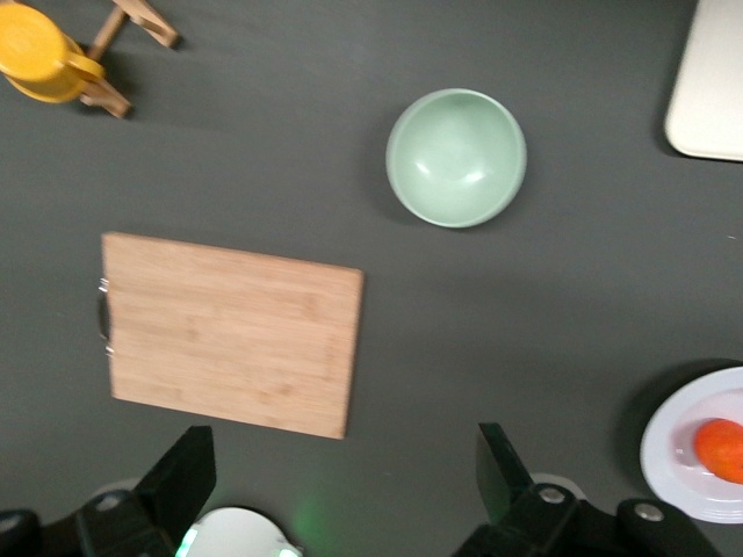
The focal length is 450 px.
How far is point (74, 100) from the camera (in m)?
0.532
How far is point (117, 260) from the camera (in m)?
0.572
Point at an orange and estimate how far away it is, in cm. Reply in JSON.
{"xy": [722, 449], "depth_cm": 51.9}
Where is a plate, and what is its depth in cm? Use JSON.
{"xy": [679, 453], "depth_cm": 55.6}
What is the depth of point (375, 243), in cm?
54.3
